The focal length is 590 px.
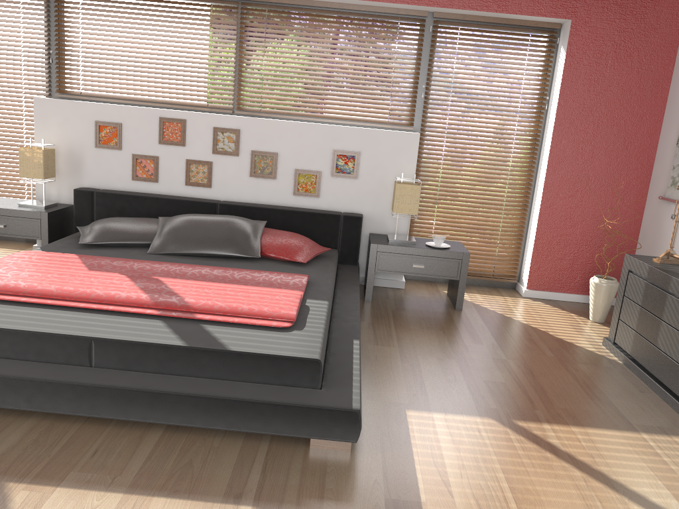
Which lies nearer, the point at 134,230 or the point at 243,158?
the point at 134,230

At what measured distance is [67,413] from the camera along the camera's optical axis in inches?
88.6

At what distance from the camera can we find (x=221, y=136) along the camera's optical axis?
441cm

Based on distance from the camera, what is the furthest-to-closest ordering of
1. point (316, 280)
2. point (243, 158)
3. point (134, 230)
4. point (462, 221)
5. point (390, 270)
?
point (462, 221) > point (243, 158) > point (390, 270) > point (134, 230) > point (316, 280)

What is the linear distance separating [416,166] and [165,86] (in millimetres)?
2081

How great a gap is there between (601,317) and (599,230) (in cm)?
77

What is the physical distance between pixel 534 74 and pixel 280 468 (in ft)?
12.0

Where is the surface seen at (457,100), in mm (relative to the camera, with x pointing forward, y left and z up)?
(4581, -917, 1201)

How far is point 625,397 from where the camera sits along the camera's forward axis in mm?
2991

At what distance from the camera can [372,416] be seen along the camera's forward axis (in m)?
2.56

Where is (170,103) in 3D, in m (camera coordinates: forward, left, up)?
(4.63, 1.33, 1.19)

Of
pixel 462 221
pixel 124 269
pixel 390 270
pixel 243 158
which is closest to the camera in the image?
pixel 124 269

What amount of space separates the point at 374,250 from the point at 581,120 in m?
1.87

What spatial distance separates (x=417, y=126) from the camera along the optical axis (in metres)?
4.66

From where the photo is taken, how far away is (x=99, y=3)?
14.9 ft

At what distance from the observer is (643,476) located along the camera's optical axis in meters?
2.29

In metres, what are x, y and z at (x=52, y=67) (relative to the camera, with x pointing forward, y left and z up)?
(4.64, 2.26, 1.47)

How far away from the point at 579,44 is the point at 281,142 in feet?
7.53

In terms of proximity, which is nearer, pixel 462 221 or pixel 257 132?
pixel 257 132

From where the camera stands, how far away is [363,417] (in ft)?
8.34

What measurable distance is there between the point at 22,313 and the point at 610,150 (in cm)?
406

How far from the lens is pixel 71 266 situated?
3.18m

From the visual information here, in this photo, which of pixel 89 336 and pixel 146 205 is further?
pixel 146 205
